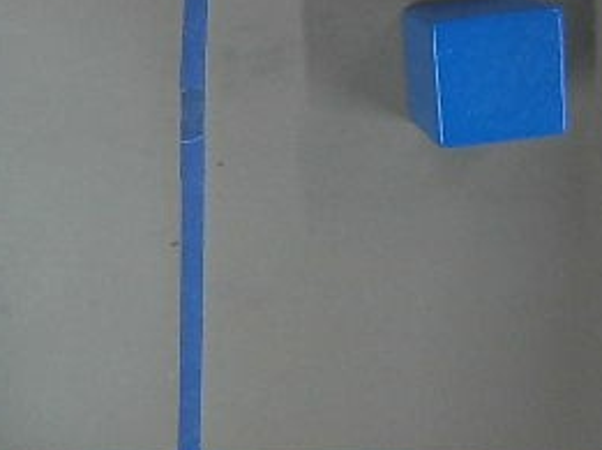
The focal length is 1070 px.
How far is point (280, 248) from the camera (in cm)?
47.1
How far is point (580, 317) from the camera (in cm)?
48.0
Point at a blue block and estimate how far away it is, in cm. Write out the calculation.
Pixel: (487, 56)
Edges: (406, 77), (562, 64)
Size in pixels = √((562 − 406)² + (77 − 64)²) = 157 px
True size ≈ 6.1 cm
Depth = focal length × true size / size in pixels = 1070 × 6.1 / 157 = 41.6 cm
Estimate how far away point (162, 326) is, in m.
0.479
